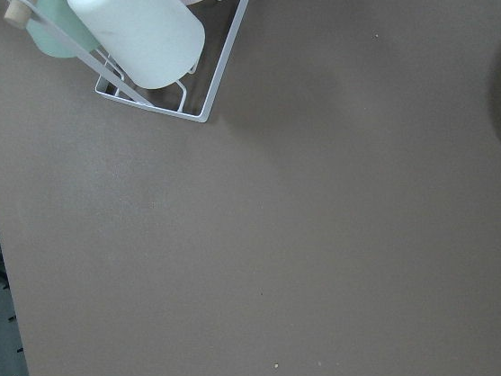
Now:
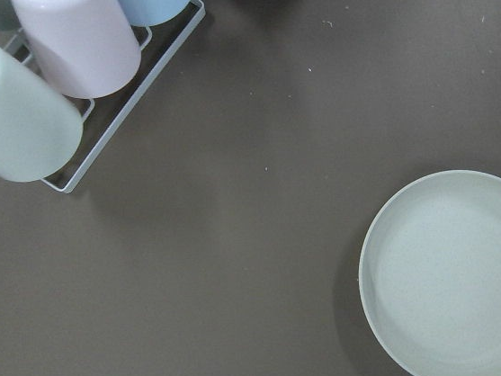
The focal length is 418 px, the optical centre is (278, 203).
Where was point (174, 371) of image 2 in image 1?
[349, 249]
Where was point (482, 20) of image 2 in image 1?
out of view
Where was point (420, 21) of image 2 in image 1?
out of view
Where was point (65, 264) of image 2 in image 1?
[219, 181]
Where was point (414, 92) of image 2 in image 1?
out of view
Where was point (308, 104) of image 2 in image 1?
out of view
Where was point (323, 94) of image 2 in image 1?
out of view
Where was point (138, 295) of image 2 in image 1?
[292, 188]
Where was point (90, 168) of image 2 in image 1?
[216, 95]
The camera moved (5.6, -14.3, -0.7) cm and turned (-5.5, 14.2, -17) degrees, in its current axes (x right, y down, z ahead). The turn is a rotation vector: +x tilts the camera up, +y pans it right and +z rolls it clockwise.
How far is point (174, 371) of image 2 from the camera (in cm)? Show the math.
Same point in image 1: (349, 249)
Lens distortion: small
Corrected for the turn = (349, 249) rotated by (5.5, -14.2, 17) degrees = (236, 212)
Shift in y = 212 − 371 = -159 px
Pixels from centre = 212 − 203 = 9 px
Depth = (focal length × move down − pixels from centre × move ahead) ÷ shift = (418 × (-14.3) − 9 × (-0.7)) ÷ (-159) = (-5977.4 − (-6.3)) ÷ (-159) = -5971.1 ÷ (-159) = 37.6 cm
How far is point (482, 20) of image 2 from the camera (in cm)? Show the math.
Same point in image 1: out of view, so can't triangulate
Estimated depth ≈ 43.8 cm
